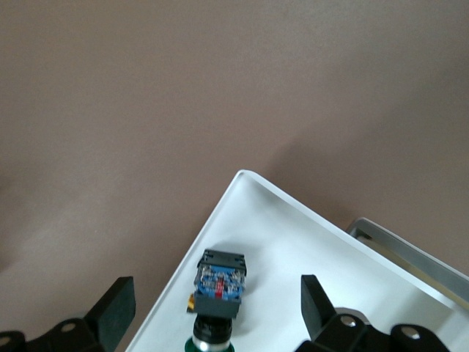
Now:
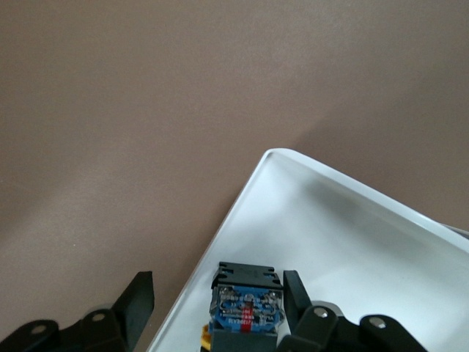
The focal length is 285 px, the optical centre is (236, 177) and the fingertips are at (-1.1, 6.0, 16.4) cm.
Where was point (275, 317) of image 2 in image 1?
[239, 288]
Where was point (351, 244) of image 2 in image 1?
[298, 240]
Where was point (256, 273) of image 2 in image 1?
[229, 258]
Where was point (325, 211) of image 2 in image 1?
[279, 216]
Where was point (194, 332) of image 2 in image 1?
[185, 297]
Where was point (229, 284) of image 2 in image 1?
[208, 264]
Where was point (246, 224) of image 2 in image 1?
[224, 223]
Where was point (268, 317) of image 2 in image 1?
[234, 288]
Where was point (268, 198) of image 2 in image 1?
[241, 205]
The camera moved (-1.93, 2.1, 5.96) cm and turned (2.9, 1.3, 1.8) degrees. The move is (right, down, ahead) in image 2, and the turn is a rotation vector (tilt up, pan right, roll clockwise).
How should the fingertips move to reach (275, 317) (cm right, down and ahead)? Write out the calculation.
In image 1: (239, 288)
Lens distortion: small
Without the rotation = (239, 288) rotated by (-2.9, -1.3, -1.8) degrees = (236, 305)
Parallax in x = 236 − 275 = -39 px
Pixels from centre = 236 − 236 = 0 px
Depth = (focal length × move right − pixels from centre × move ahead) ÷ parallax = (285 × (-1.93) − 0 × 5.96) ÷ (-39) = (-550.05 − 0) ÷ (-39) = -550.05 ÷ (-39) = 14.1 cm
Right of the camera = (x − centre x) × depth ÷ focal length = (275 − 236) × 14.1 ÷ 285 = 1.9 cm
Down from the camera = (y − centre y) × depth ÷ focal length = (317 − 177) × 14.1 ÷ 285 = 6.9 cm
Offset = (right, down, depth) − fingertips = (1.9, 6.9, 14.1) − (-1.1, 6.0, 16.4) = (3.0, 0.9, -2.3) cm
Would the fingertips close on that exact spot? maybe
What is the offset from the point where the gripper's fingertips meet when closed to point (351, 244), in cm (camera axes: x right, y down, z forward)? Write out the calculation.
In image 1: (298, 240)
Lens distortion: small
Without the rotation = (298, 240) rotated by (-2.9, -1.3, -1.8) degrees = (294, 253)
Parallax in x = 294 − 351 = -57 px
Pixels from centre = 294 − 236 = 58 px
Depth = (focal length × move right − pixels from centre × move ahead) ÷ parallax = (285 × (-1.93) − 58 × 5.96) ÷ (-57) = (-550.05 − 345.68) ÷ (-57) = -895.73 ÷ (-57) = 15.7 cm
Right of the camera = (x − centre x) × depth ÷ focal length = (351 − 236) × 15.7 ÷ 285 = 6.3 cm
Down from the camera = (y − centre y) × depth ÷ focal length = (244 − 177) × 15.7 ÷ 285 = 3.7 cm
Offset = (right, down, depth) − fingertips = (6.3, 3.7, 15.7) − (-1.1, 6.0, 16.4) = (7.4, -2.3, -0.7) cm
Would the fingertips close on that exact spot? no
